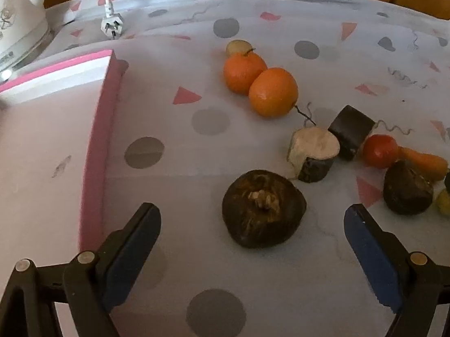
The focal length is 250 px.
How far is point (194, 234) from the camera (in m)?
0.14
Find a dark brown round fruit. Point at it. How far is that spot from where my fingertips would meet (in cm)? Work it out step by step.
Where the fingertips would meet: at (251, 199), depth: about 13.1 cm
Dark brown round fruit: at (264, 207), depth: about 12.6 cm
Ahead = object depth - fingertip depth = 12.6 - 13.1 = -0.5 cm
Right of the fingertips: about 0.7 cm
Down from the fingertips: about 0.3 cm
Straight-line distance = sqrt(ahead^2 + right^2 + down^2) = sqrt((-0.5)^2 + 0.7^2 + 0.3^2) = 0.9 cm
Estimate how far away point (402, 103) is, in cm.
23.9
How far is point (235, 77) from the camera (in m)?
0.20
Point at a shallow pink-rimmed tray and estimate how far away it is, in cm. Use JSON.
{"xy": [42, 206], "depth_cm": 12.7}
